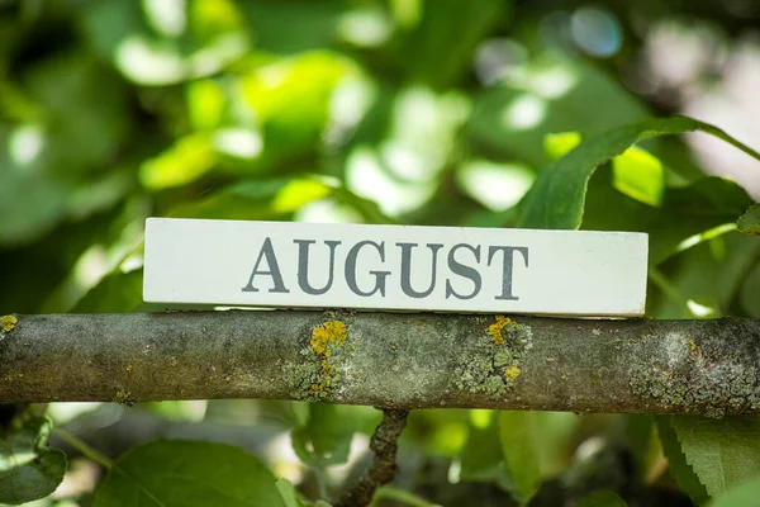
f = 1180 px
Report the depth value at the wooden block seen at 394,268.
It's about 310 millimetres away.

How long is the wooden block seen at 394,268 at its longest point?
I'd guess 130 millimetres.

